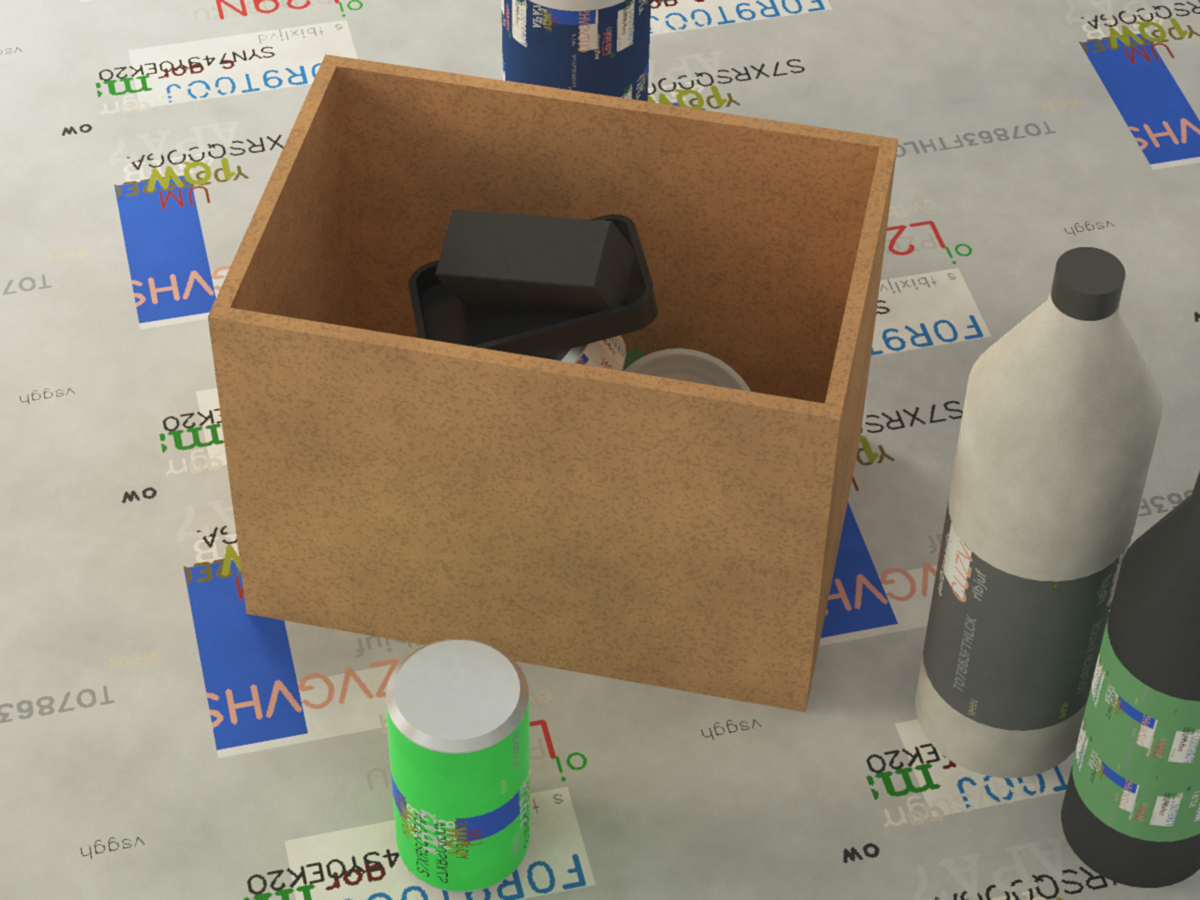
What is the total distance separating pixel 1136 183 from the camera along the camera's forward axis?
1652 millimetres

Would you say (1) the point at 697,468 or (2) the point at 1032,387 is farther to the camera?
(1) the point at 697,468

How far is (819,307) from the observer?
142.5 centimetres

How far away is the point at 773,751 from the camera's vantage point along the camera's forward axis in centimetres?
135.2

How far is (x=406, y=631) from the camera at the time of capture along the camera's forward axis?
4.561 feet

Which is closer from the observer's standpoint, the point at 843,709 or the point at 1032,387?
the point at 1032,387

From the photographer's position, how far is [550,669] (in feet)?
4.546

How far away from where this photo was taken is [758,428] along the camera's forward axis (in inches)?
48.15

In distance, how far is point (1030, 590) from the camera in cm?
123.5

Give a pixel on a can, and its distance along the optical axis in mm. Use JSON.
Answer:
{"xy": [460, 763], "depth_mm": 1210}

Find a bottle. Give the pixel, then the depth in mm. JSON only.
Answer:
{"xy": [1037, 526], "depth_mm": 1203}

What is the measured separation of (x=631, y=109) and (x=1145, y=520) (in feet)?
1.218

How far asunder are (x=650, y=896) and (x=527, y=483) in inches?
8.26

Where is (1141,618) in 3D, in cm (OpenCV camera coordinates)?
(23.9, 7.4, 117.4)

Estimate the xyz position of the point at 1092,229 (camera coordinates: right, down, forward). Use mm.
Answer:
(301, -135, 1622)

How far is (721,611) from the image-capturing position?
1324mm

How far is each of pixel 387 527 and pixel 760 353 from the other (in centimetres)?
25.1

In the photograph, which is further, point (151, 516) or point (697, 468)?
point (151, 516)

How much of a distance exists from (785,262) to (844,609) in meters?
0.187
